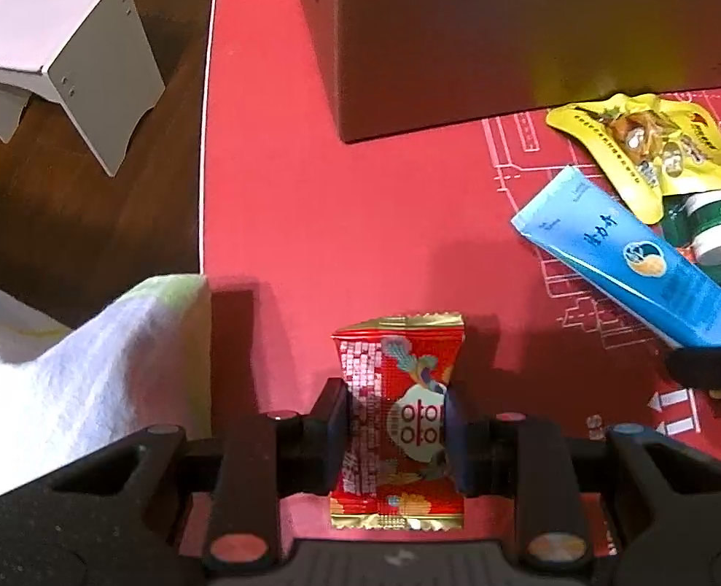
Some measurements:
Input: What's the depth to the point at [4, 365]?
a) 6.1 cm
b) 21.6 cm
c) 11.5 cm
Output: c
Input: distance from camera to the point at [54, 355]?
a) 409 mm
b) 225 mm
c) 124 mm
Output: c
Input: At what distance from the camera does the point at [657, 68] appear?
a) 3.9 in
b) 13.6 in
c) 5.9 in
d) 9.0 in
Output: d
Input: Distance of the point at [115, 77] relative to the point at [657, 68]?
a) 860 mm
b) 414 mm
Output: a
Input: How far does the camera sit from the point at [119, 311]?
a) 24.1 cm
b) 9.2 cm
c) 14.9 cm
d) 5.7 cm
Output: c
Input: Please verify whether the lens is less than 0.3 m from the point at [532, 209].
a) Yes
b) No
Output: a
